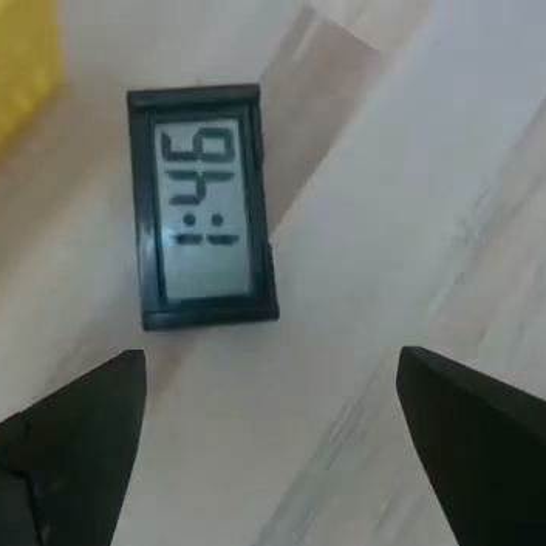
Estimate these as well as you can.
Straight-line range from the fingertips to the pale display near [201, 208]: 4.8 centimetres.
